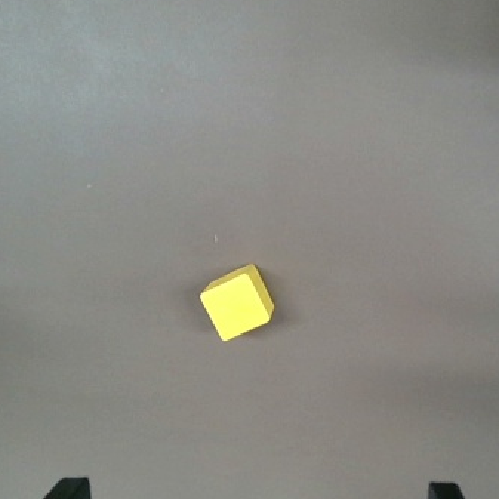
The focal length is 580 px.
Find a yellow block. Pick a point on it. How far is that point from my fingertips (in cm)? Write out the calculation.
Where the fingertips would meet: pixel (265, 496), depth ≈ 16.4 cm
Yellow block: pixel (237, 301), depth ≈ 51.9 cm
Ahead = object depth − fingertip depth = 51.9 − 16.4 = 35.5 cm
Right of the fingertips ≈ -4.8 cm
Down from the fingertips ≈ -4.8 cm
Straight-line distance = √(ahead² + right² + down²) = √(35.5² + (-4.8)² + (-4.8)²) = 36.1 cm
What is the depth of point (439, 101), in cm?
52.2
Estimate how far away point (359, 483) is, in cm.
61.3
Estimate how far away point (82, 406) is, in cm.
60.7
